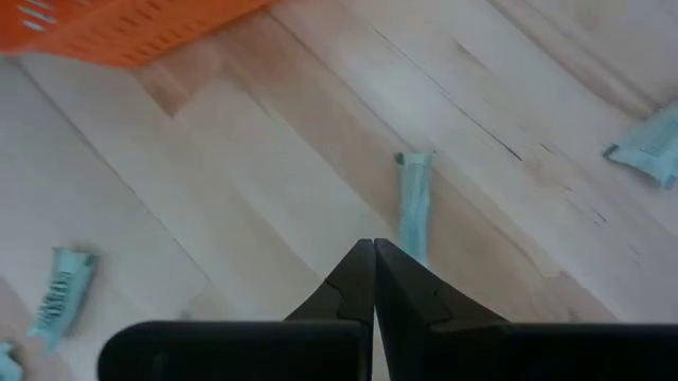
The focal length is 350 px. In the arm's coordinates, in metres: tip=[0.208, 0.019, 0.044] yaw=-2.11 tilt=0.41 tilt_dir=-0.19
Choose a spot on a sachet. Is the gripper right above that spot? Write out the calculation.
Sachet: at (412, 201)
Going straight down, the gripper lands at: (380, 233)
Offset right in the image ≈ 0.015 m
Offset up in the image ≈ 0.016 m
Image right, in the arm's axes = (cos(yaw), sin(yaw)) = (cos(-2.11), sin(-2.11)) = (-0.513, -0.858)
Image up, in the arm's axes = (-sin(yaw), cos(yaw)) = (0.858, -0.513)
Move = offset right × image right + offset up × image up = 0.015 × (-0.513, -0.858) + 0.016 × (0.858, -0.513) = (0.006, -0.021) m
Target = tip + move = (0.208, 0.019) + (0.006, -0.021) = (0.214, -0.002) m
Length of the move = √(0.006² + (-0.021)²) = 0.022 m
Lined up (within 0.02 m)? 0.022 ≥ 0.02, so no
